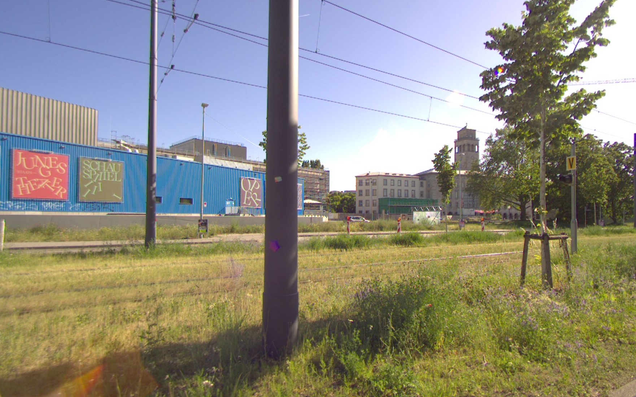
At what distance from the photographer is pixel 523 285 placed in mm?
5879

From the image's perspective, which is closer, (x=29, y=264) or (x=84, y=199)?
(x=29, y=264)

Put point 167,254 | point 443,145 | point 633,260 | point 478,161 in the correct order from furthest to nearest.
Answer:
point 478,161
point 443,145
point 167,254
point 633,260

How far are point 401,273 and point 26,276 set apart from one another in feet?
26.1

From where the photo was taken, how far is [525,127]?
282 inches

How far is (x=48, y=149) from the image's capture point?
34.4 m

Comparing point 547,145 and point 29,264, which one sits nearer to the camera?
point 547,145

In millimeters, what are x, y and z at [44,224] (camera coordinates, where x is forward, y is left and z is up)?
(21889, 16773, -1560)

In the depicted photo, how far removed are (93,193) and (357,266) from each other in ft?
122

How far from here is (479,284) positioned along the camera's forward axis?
6.63 metres

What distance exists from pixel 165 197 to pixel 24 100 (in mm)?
25072

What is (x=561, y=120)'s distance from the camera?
237 inches

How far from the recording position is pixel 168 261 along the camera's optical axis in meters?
10.7

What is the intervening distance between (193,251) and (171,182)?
34522 millimetres

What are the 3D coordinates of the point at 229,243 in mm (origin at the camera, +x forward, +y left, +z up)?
(15006, 3762, -1847)

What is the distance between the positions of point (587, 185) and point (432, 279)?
113ft

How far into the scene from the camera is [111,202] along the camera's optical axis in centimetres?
3905

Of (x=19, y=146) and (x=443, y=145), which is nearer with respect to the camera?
(x=443, y=145)

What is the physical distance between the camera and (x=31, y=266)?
30.2ft

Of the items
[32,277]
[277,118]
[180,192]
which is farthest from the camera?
[180,192]

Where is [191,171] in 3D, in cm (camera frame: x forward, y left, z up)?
(4741, 1683, 340)

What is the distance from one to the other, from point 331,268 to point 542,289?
4.73 m

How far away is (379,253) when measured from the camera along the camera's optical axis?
12927 millimetres
